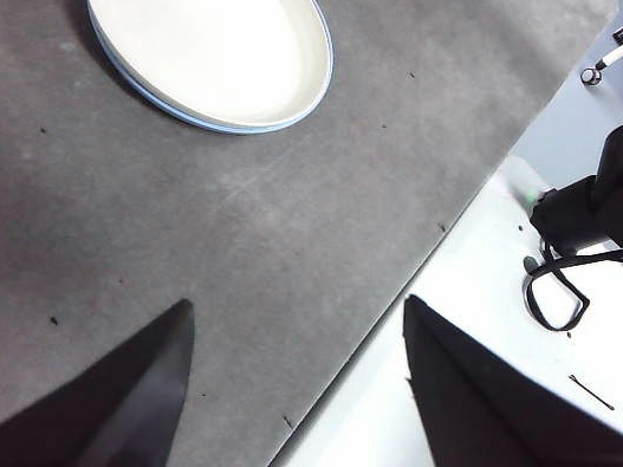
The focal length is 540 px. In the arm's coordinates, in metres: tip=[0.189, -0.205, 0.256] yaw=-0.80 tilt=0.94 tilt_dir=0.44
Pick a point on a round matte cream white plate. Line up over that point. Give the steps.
Round matte cream white plate: pixel (206, 23)
Where the gripper would land: (137, 419)
Error right in the picture ≈ 0.008 m
Error up in the picture ≈ 0.298 m
Picture right, in the arm's axes = (cos(yaw), sin(yaw)) = (cos(-0.80), sin(-0.80)) = (0.697, -0.717)
Picture up, in the arm's axes = (-sin(yaw), cos(yaw)) = (0.717, 0.697)
Move = error right * picture right + error up * picture up = 0.008 * (0.697, -0.717) + 0.298 * (0.717, 0.697) = (0.219, 0.202) m
New position = tip + move = (0.189, -0.205) + (0.219, 0.202) = (0.408, -0.003) m
Length of the move = sqrt(0.219^2 + 0.202^2) = 0.298 m
Lined up to begin with (within 0.02 m)? 0.298 >= 0.02, so no
